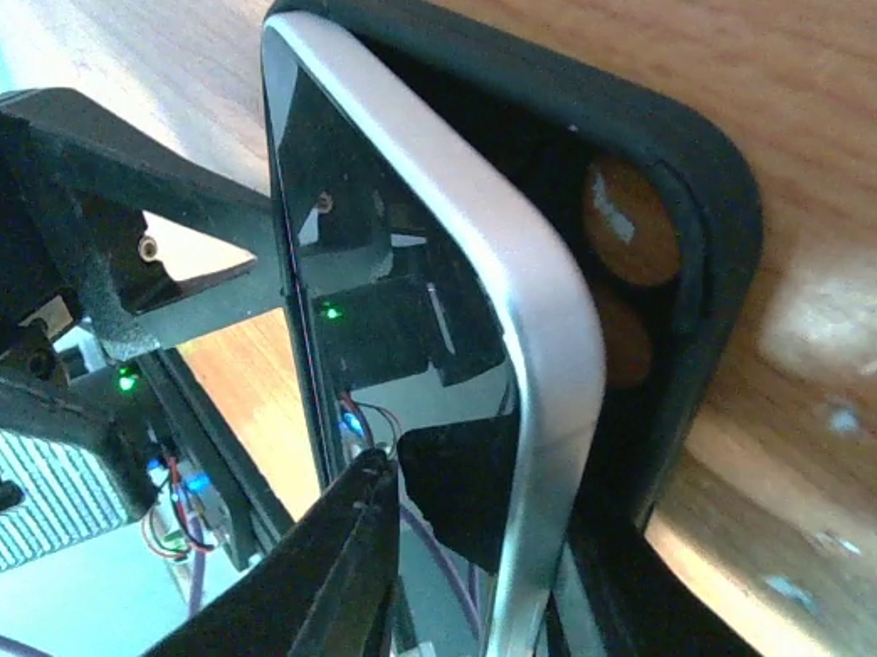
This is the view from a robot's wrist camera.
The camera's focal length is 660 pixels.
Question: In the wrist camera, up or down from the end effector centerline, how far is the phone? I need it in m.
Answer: 0.026 meters up

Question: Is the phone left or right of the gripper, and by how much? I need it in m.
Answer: 0.005 meters to the left

